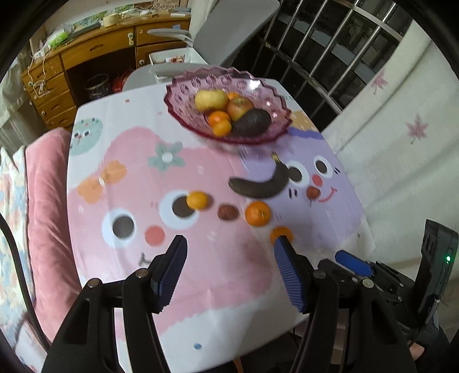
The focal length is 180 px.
Toward the small orange at (257,211), the dark avocado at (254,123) must move in the image in this vertical direction: down.
Vertical direction in the photo, the pink scalloped plate at (179,99) to the small orange at (257,211): down.
The small orange at (257,211), when compared with the pink scalloped plate at (179,99) in the photo, sits on the right.
